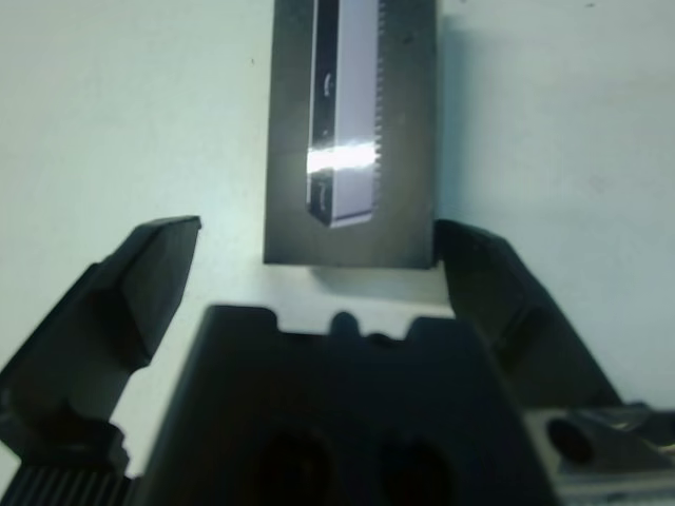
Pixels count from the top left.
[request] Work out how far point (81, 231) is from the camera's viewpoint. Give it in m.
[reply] I'd say 0.145 meters.
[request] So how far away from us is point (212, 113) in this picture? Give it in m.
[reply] Looks like 0.139 meters.
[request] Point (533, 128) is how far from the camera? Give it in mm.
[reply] It's about 102 millimeters away.
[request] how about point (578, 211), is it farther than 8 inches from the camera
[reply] no
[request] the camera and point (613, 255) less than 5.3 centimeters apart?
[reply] no
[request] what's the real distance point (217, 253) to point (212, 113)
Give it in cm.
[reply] Approximately 6.4 centimeters.
